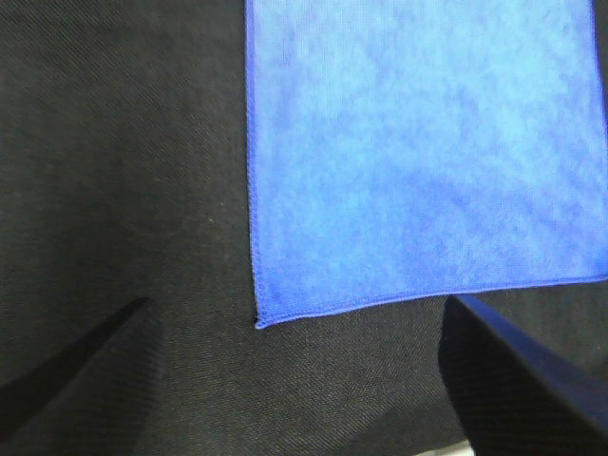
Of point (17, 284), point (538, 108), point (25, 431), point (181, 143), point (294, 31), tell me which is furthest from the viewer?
point (538, 108)

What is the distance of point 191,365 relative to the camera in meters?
0.249

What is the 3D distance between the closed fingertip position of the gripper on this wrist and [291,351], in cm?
16.4

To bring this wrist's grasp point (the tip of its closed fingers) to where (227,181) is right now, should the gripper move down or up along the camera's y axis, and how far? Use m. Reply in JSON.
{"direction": "up", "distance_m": 0.046}

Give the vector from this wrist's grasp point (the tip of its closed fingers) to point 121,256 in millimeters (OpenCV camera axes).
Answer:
(-92, -7, 120)

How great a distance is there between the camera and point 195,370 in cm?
25.0

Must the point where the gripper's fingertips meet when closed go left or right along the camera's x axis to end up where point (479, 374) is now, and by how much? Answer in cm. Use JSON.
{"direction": "right", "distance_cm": 3.8}

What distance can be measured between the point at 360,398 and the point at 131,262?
0.161 metres

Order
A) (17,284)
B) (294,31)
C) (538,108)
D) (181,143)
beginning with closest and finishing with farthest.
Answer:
1. (17,284)
2. (181,143)
3. (294,31)
4. (538,108)

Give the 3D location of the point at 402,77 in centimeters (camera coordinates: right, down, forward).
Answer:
(7.1, -9.2, 33.4)

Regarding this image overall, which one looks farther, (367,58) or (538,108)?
(538,108)

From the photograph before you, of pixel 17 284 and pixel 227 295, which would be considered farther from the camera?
pixel 227 295

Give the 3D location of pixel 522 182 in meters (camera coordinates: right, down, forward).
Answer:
(0.175, -0.019, 0.375)

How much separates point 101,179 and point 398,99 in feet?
0.663

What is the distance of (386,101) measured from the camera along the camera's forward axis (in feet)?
1.069

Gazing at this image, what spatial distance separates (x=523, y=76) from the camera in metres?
0.389

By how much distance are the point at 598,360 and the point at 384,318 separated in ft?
0.716

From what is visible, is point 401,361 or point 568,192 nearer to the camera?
point 401,361

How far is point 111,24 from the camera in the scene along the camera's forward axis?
0.252 metres

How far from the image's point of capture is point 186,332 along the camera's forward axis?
25.0cm

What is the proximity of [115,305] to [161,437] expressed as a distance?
7.1cm

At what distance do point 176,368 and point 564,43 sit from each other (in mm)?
411

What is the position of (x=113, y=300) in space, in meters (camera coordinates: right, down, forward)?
(-0.095, 0.047, 0.237)

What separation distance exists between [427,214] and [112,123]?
211 mm

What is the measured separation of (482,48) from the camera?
0.372 metres

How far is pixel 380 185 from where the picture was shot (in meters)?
0.316

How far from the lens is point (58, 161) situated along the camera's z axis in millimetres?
233
